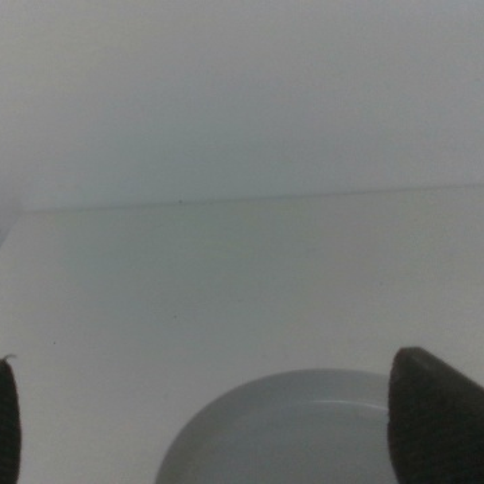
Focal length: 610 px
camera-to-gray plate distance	34.8 centimeters
